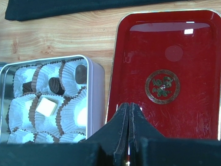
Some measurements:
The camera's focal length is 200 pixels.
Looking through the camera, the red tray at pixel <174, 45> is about 31.1 cm away.
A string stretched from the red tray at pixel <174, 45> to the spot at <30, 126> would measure 29.2 cm.
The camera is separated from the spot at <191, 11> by 29.5 cm.
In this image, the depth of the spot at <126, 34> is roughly 34.5 cm.
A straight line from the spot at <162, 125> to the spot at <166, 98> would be 4.3 cm long.
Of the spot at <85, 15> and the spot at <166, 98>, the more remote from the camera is the spot at <85, 15>.
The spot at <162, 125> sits 29.7 cm from the camera.
